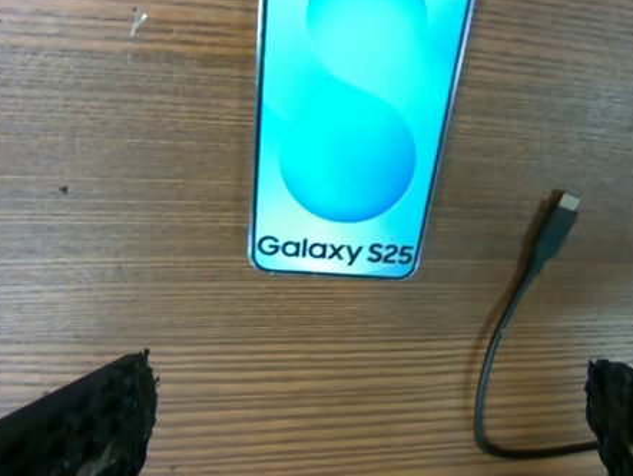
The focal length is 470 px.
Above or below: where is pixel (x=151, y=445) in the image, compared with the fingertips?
Below

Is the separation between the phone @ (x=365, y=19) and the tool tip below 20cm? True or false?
True

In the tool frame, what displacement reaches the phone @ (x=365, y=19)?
Left 0.4cm, up 6.4cm and forward 9.8cm

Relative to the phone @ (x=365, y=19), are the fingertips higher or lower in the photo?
Lower

